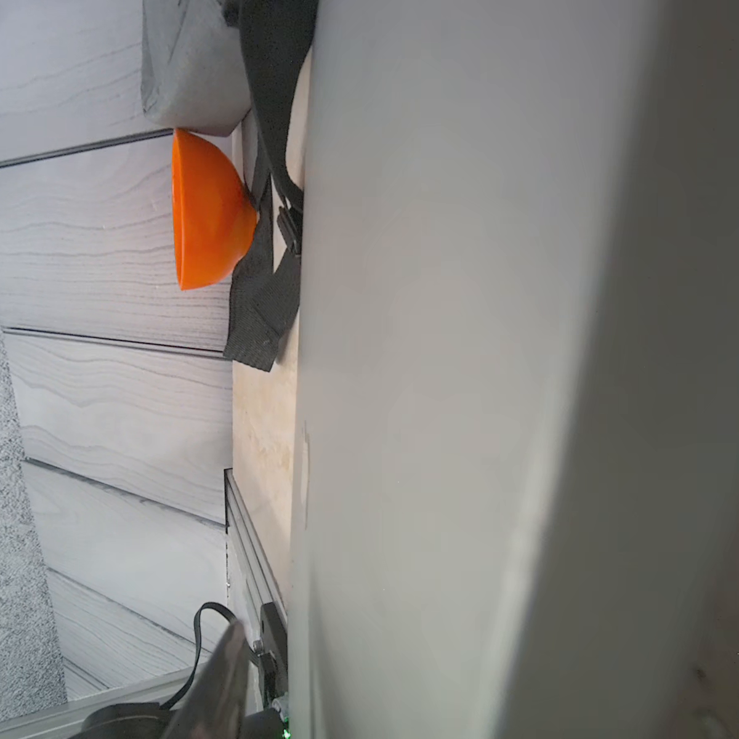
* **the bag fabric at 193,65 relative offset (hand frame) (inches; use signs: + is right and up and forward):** -2.4, +5.0, +7.1
